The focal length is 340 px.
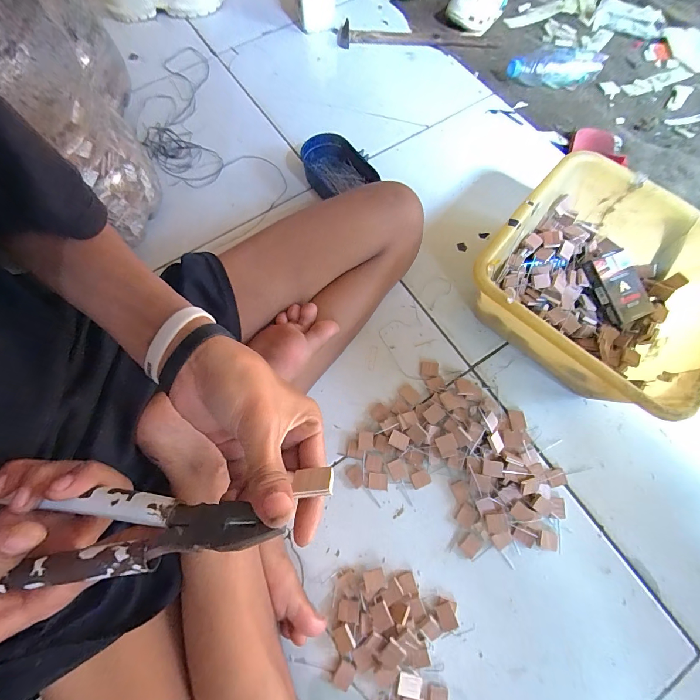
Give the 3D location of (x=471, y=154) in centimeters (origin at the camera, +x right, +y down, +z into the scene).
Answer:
(22.8, -36.6, 63.2)

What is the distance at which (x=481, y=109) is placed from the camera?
61.1 centimetres

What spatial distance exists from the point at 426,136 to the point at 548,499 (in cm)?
60.8

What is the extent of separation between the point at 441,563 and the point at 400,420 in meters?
0.173

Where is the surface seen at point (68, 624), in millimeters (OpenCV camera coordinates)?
(-235, 229, 281)

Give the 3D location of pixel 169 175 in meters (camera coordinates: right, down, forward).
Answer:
(-0.312, -0.302, 0.583)

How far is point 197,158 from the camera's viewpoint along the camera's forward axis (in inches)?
23.57

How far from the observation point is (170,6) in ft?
2.315

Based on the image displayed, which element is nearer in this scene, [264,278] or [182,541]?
[182,541]

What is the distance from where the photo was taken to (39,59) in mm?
320

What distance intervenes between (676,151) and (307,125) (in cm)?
82.3

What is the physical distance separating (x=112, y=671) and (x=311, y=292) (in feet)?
1.309

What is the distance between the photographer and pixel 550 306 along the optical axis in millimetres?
455

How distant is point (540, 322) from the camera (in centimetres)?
36.4

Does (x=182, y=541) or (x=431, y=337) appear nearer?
(x=182, y=541)

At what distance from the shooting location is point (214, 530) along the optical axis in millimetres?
188

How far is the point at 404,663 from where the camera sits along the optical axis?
0.372 m

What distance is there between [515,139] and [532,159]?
5.7 centimetres

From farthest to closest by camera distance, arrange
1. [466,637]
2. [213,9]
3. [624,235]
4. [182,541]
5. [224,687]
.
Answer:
[213,9] → [624,235] → [466,637] → [224,687] → [182,541]

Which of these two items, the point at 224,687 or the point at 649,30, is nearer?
the point at 224,687

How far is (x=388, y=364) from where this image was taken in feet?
1.560

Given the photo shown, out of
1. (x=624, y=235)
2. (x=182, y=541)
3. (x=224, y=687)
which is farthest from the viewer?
(x=624, y=235)

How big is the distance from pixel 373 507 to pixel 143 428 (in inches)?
10.91
